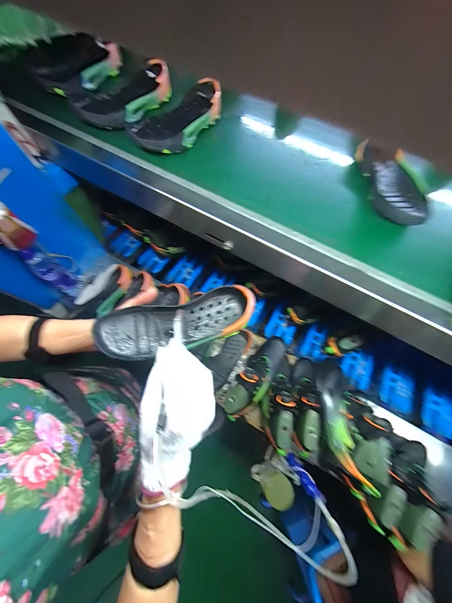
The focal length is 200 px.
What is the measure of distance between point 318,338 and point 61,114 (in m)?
0.923

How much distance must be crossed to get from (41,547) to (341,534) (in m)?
0.467

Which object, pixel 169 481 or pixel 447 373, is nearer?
pixel 169 481

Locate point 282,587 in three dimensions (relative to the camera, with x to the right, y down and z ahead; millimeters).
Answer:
(313, 1579, 1126)

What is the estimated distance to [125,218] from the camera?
81.8cm

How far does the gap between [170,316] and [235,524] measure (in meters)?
1.742

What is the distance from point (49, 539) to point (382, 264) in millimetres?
629

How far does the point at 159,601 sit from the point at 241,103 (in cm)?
85.0

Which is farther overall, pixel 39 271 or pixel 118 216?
pixel 118 216

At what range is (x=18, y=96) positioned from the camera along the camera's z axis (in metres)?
0.480

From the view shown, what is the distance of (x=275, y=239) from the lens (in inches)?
14.75

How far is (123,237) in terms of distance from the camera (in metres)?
0.839

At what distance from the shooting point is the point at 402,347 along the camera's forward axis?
0.726 meters

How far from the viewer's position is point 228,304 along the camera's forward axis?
13.75 inches

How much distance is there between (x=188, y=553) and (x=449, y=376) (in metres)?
1.784

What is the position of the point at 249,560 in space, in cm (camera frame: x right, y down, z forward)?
(13.7, 154.1, 121.4)

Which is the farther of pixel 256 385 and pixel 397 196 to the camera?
pixel 256 385

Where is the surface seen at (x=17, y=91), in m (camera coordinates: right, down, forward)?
(-0.487, -0.490, 0.477)

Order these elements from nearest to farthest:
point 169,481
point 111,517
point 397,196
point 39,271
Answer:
1. point 169,481
2. point 111,517
3. point 397,196
4. point 39,271

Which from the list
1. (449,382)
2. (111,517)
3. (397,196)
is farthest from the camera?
(449,382)

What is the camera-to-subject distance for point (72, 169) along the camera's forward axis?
508 mm

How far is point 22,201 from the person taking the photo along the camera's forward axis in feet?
1.948

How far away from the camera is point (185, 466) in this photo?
261 mm
